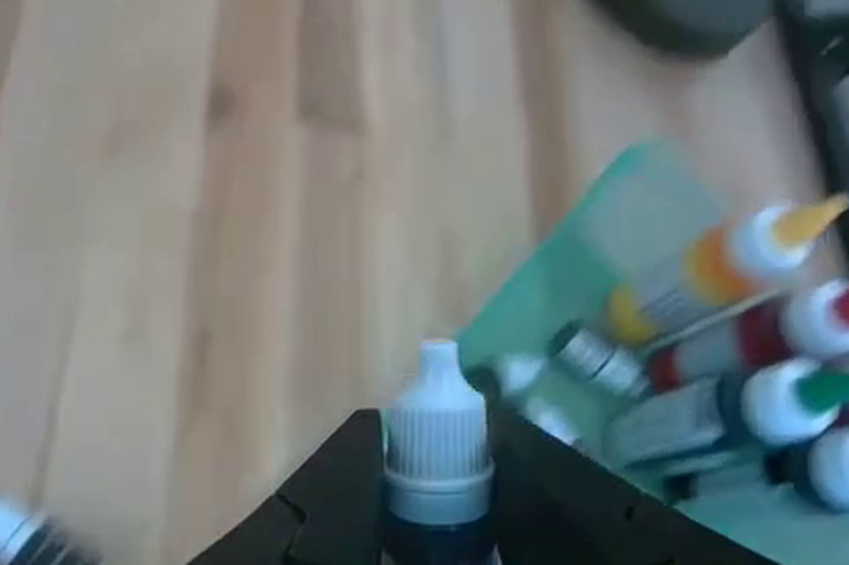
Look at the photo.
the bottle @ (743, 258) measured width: 0.033 meters
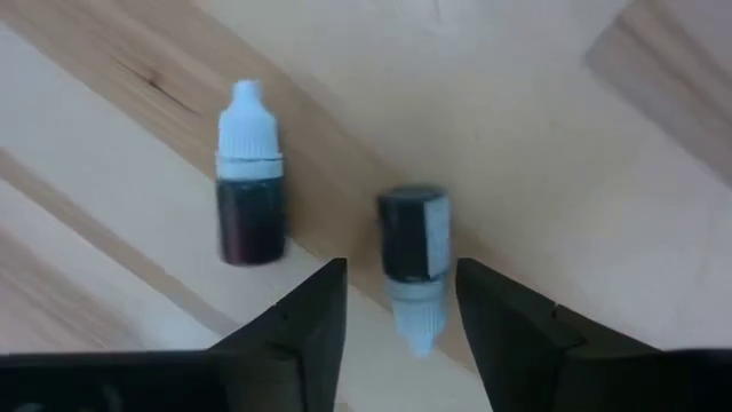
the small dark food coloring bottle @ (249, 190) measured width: 0.017 meters
